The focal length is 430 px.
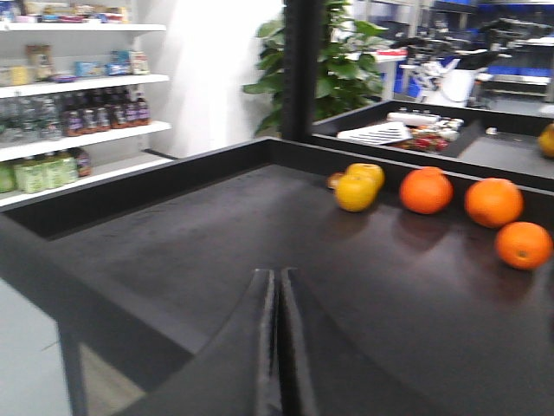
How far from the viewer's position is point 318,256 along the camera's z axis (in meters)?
0.717

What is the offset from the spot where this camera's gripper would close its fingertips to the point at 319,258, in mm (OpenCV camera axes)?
(74, 76, 594)

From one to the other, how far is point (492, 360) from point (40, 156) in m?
2.447

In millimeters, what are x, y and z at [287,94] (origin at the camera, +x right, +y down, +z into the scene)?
(33, -274, 1156)

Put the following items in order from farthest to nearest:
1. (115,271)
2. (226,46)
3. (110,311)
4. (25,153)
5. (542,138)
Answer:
(226,46) → (25,153) → (542,138) → (115,271) → (110,311)

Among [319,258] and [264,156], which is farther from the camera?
[264,156]

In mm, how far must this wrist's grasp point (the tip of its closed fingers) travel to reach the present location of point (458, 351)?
478

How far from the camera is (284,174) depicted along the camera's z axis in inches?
43.86

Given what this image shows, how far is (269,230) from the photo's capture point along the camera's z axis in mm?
809

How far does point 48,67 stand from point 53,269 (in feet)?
7.195

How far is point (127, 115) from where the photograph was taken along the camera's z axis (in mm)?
2612

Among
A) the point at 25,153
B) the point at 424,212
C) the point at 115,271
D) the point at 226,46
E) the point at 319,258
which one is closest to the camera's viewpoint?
the point at 115,271

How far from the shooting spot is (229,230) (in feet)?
2.635

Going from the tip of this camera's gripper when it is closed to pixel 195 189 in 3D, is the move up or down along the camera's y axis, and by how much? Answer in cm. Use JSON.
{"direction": "up", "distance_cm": 4.3}

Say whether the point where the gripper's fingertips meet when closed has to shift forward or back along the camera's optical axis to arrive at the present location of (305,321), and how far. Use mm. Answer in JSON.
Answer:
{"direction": "back", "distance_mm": 32}

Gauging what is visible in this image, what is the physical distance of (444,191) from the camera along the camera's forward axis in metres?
0.873

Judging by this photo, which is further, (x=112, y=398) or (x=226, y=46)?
(x=226, y=46)

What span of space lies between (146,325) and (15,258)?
1.053ft

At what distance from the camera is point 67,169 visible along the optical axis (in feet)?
7.853

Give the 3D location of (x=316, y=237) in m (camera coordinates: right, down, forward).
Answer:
(0.075, 0.077, 0.788)

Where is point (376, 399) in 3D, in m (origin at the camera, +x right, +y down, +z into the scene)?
(0.015, 0.029, 0.062)

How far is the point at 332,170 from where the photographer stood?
1098 mm

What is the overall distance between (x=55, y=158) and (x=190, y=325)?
2157mm

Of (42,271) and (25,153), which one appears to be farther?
(25,153)

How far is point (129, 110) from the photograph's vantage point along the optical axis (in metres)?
2.610

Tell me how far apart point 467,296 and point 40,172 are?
7.462 feet

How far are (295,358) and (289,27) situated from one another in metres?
1.109
